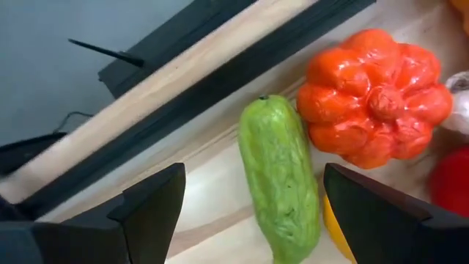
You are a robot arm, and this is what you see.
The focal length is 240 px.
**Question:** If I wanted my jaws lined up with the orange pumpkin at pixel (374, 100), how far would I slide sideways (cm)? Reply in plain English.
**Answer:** The lateral move that lines the hand up with the orange pumpkin at pixel (374, 100) is 6.0 centimetres to the right.

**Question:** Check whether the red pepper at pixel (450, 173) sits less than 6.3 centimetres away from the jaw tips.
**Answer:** No.

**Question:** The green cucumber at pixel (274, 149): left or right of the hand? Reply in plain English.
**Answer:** With respect to the fingers, the green cucumber at pixel (274, 149) is located on the right.

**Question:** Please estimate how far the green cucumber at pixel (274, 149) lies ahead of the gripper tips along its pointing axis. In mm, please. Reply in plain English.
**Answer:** Moving straight along its axis, the tool tip reaches the level of the green cucumber at pixel (274, 149) after 33 millimetres.

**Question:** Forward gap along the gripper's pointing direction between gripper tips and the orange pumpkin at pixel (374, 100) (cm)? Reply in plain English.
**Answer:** The axial distance from the jaws to the orange pumpkin at pixel (374, 100) is 2.2 centimetres.

